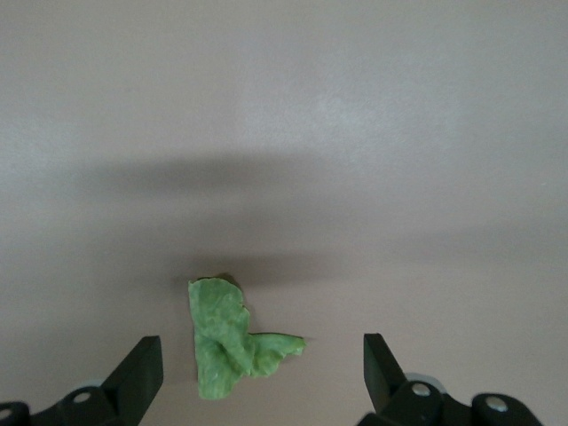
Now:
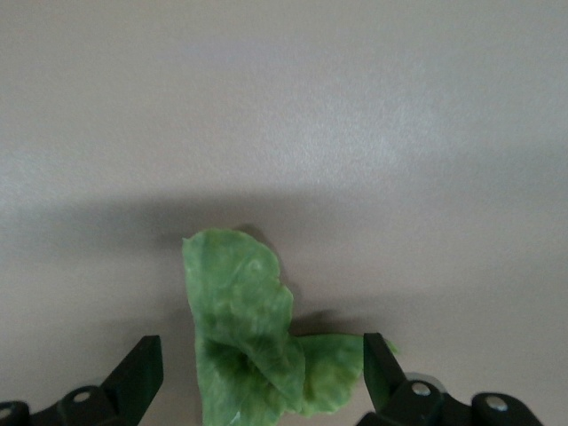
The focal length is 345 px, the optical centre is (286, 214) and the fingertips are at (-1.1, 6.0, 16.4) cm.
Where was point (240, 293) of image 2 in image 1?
[219, 313]
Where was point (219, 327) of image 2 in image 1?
[208, 329]
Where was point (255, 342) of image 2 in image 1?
[227, 338]
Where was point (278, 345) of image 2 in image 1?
[240, 340]
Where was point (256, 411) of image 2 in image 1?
[226, 374]
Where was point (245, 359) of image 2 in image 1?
[221, 347]
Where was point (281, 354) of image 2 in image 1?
[241, 345]
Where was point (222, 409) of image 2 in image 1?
[208, 372]
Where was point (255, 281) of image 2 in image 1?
[228, 306]
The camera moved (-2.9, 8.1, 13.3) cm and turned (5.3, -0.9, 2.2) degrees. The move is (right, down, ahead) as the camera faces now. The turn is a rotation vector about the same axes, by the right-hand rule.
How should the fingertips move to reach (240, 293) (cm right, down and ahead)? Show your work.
Same point in image 1: (219, 313)
Lens distortion: small
Without the rotation = (219, 313) rotated by (-5.3, 0.9, -2.2) degrees = (227, 351)
Disparity in y = 351 - 293 = 58 px
Pixels from centre = 351 - 214 = 137 px
Depth = (focal length * move down - pixels from centre * move ahead) / disparity = (345 * 8.1 - 137 * 13.3) / 58 = (2794.5 - 1822.1) / 58 = 972.4 / 58 = 16.8 cm
Right of the camera = (x - centre x) * depth / focal length = (240 - 286) * 16.8 / 345 = -2.2 cm
Down from the camera = (y - centre y) * depth / focal length = (293 - 214) * 16.8 / 345 = 3.8 cm
From the fingertips = (right, down, depth) - fingertips = (-2.2, 3.8, 16.8) - (-1.1, 6.0, 16.4) = (-1.1, -2.2, 0.4) cm
If I closed now, would that point be between the fingertips? no
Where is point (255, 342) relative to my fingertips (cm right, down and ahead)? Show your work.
Same point in image 1: (227, 338)
Lens distortion: small
Without the rotation = (227, 338) rotated by (-5.3, 0.9, -2.2) degrees = (236, 377)
Disparity in y = 377 - 342 = 35 px
Pixels from centre = 377 - 214 = 163 px
Depth = (focal length * move down - pixels from centre * move ahead) / disparity = (345 * 8.1 - 163 * 13.3) / 35 = (2794.5 - 2167.9) / 35 = 626.6 / 35 = 17.9 cm
Right of the camera = (x - centre x) * depth / focal length = (255 - 286) * 17.9 / 345 = -1.6 cm
Down from the camera = (y - centre y) * depth / focal length = (342 - 214) * 17.9 / 345 = 6.6 cm
From the fingertips = (right, down, depth) - fingertips = (-1.6, 6.6, 17.9) - (-1.1, 6.0, 16.4) = (-0.5, 0.6, 1.5) cm
If I closed now, would that point be between the fingertips? maybe
